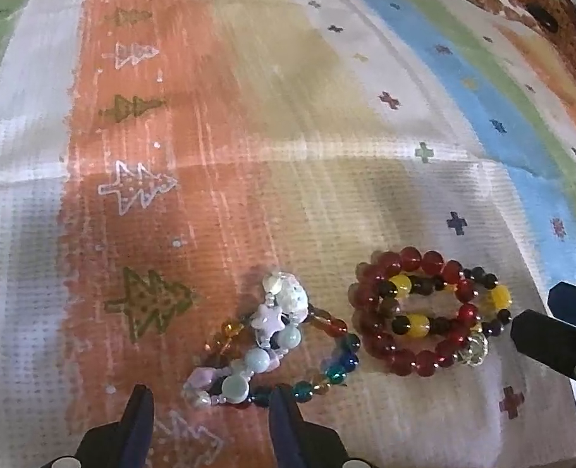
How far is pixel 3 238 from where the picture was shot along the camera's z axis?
15.7 cm

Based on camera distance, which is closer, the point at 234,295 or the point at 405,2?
the point at 234,295

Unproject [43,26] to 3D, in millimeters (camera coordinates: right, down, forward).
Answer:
(-198, -197, 260)

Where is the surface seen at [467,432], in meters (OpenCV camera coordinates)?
(0.102, 0.098, 0.173)

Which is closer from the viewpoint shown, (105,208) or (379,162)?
(105,208)

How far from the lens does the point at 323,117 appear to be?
0.26 metres

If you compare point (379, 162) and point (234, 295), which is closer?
point (234, 295)

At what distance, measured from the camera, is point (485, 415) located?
180 millimetres

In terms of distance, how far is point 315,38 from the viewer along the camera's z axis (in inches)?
12.73

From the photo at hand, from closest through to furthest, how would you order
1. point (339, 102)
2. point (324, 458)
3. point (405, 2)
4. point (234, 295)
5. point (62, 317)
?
point (324, 458) < point (62, 317) < point (234, 295) < point (339, 102) < point (405, 2)

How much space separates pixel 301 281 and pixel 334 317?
24 millimetres

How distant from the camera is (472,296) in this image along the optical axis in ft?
0.65

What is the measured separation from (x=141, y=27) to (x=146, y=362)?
273 mm

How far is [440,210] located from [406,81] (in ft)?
0.47

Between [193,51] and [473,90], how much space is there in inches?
11.10

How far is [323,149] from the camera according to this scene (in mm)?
241

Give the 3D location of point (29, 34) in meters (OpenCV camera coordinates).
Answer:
(-0.207, -0.187, 0.251)

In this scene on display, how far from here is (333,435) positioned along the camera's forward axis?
0.09 m

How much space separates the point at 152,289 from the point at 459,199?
0.21 meters

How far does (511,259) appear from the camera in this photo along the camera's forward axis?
0.24 meters

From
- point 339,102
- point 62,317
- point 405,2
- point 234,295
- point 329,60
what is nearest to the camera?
point 62,317

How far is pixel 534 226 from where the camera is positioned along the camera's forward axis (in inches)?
10.60

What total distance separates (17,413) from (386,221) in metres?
0.21
